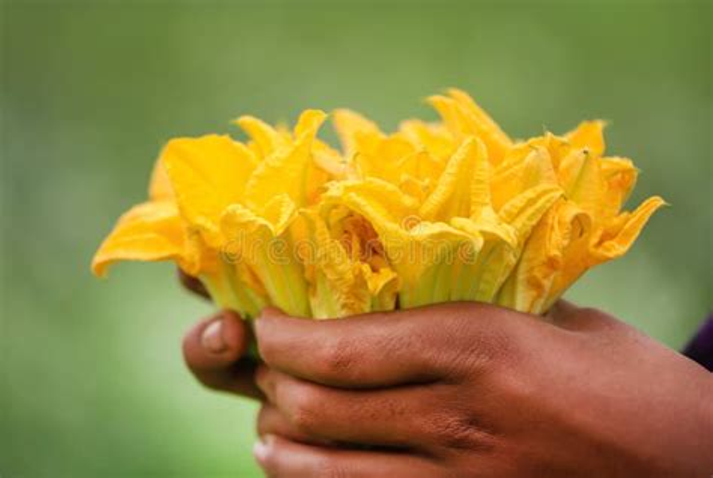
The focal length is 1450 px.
the bunch of yellow flowers at pixel column 385, row 215 depth value (inches): 18
the spot at column 447, row 405 observed depth (inches): 18
the spot at column 229, row 344 camera range (inches): 21
Distance (the spot at column 229, row 344, the spot at column 447, row 405) (inches): 4
the spot at column 411, row 308 observed depth (inches): 19
camera-to-spot at column 336, row 203 distance (inches): 18
